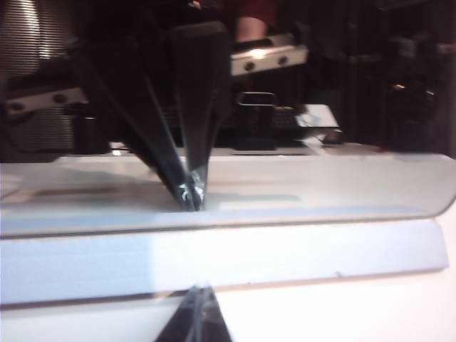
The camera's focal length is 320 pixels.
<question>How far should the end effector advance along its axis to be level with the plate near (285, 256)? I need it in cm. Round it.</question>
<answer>Roughly 1 cm</answer>
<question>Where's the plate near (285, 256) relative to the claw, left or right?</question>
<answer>Right</answer>
